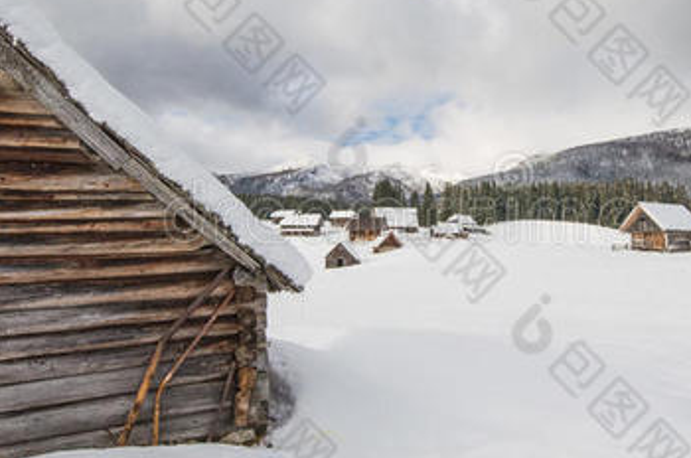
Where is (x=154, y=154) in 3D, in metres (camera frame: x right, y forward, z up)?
(-2.07, 5.77, 0.84)

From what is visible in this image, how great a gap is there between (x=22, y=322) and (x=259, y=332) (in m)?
2.56

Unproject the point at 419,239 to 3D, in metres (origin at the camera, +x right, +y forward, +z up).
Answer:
(10.79, 68.78, -1.43)

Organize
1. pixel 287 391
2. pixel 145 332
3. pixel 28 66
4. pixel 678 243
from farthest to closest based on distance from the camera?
pixel 678 243 → pixel 287 391 → pixel 145 332 → pixel 28 66

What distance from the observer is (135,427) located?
6.46m

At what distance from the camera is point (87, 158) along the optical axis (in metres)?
6.10

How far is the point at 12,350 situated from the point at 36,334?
0.26 meters

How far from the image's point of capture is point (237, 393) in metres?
6.81

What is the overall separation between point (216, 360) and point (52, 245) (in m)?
2.33

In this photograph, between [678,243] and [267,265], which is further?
[678,243]

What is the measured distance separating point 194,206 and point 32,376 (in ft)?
8.48

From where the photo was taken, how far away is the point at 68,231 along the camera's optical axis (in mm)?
6131

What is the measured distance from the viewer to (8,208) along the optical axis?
19.6ft

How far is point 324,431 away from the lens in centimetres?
740

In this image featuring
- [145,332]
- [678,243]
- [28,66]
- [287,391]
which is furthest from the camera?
[678,243]

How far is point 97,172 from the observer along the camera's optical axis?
613 centimetres

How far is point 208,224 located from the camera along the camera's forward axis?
20.1 ft

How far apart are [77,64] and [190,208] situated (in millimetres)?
1910

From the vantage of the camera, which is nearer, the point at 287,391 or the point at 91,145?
the point at 91,145

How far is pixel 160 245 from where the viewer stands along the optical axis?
250 inches

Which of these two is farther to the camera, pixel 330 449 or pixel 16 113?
pixel 330 449

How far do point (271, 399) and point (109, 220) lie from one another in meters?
3.76

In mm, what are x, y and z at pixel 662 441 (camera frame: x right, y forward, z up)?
(4607, 6770, -3074)
